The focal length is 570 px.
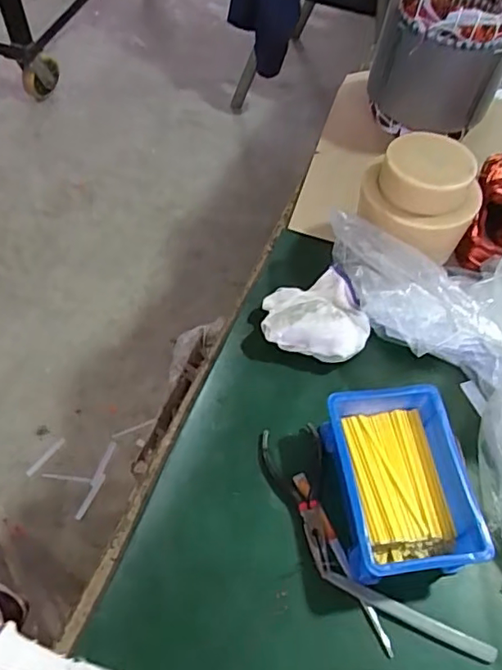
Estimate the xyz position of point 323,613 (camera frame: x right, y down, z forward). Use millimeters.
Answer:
(55, 212, 425)

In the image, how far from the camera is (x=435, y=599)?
44.1cm

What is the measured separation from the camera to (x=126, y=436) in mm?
1361

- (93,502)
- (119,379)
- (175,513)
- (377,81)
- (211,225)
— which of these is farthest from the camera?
(211,225)

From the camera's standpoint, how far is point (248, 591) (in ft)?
1.394

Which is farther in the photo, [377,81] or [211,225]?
[211,225]

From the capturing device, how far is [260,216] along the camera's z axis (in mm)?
1859

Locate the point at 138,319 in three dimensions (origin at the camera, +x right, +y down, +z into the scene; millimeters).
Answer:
(-319, -42, 1608)

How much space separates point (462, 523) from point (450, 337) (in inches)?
7.03

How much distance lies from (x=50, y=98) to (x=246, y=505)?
2.293 meters

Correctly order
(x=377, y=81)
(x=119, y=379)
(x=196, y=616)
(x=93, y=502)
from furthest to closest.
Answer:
(x=119, y=379)
(x=93, y=502)
(x=377, y=81)
(x=196, y=616)

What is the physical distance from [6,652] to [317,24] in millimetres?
2796

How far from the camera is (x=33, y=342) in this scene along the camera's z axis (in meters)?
1.517

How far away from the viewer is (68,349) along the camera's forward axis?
4.984 feet

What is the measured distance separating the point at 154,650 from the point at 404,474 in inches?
9.48

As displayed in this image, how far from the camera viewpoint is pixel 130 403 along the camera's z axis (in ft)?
4.874

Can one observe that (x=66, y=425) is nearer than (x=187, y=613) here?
No

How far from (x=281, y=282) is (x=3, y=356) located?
1146mm

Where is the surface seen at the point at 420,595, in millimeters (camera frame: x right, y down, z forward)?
(133, 204, 441)

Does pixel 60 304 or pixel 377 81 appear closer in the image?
pixel 377 81

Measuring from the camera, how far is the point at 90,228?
176.7 cm

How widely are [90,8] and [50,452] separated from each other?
6.764 ft

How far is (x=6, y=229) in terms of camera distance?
73.38 inches
